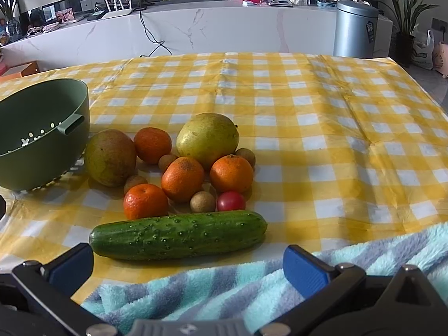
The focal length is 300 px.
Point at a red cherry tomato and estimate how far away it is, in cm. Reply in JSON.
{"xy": [230, 200], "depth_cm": 27.3}
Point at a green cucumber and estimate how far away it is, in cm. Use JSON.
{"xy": [178, 235], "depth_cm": 23.7}
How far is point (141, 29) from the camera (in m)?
1.662
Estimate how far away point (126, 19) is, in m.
1.629
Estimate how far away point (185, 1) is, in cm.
170.6
